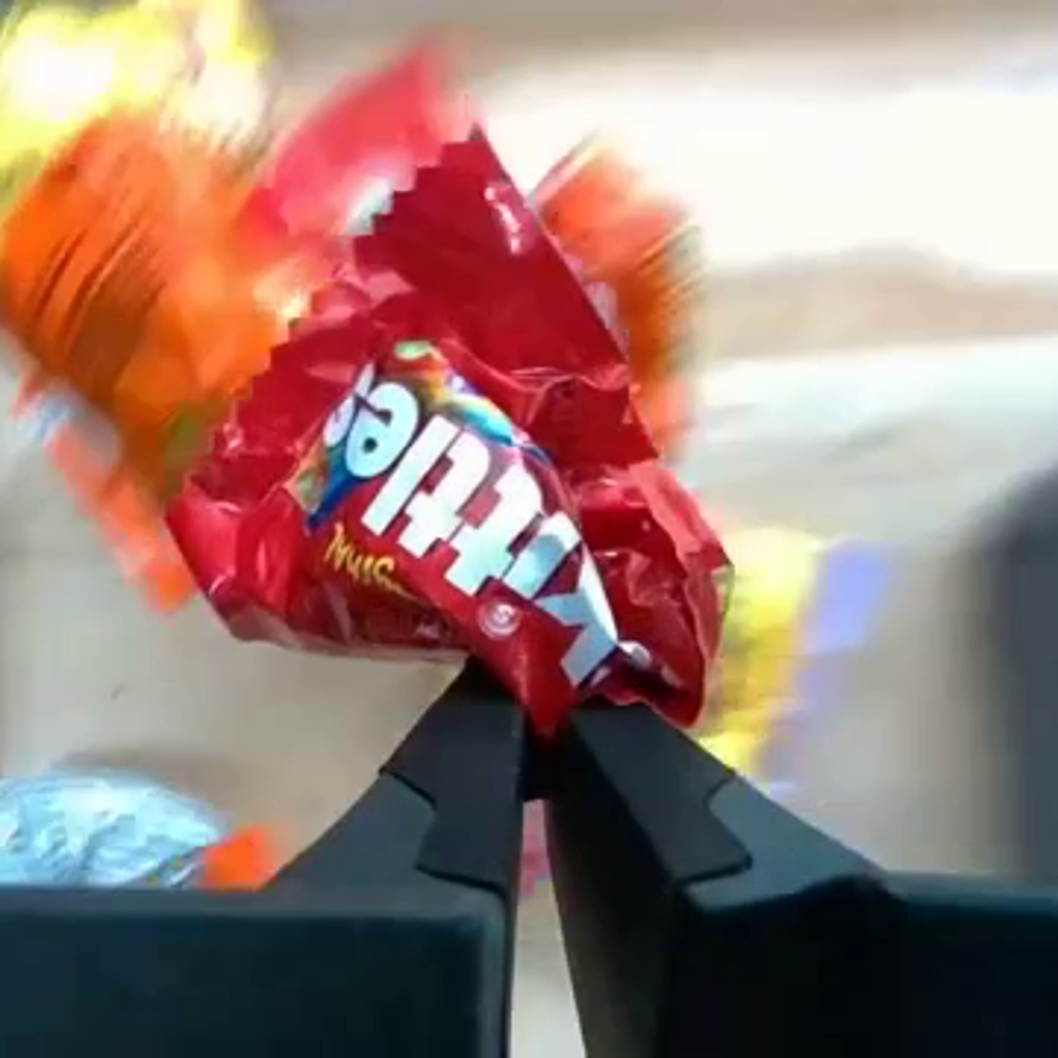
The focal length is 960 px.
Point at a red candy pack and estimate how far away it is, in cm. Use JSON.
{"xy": [430, 509], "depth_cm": 9.7}
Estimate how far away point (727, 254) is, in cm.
20.2
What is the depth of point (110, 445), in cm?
18.0
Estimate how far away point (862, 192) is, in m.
0.207
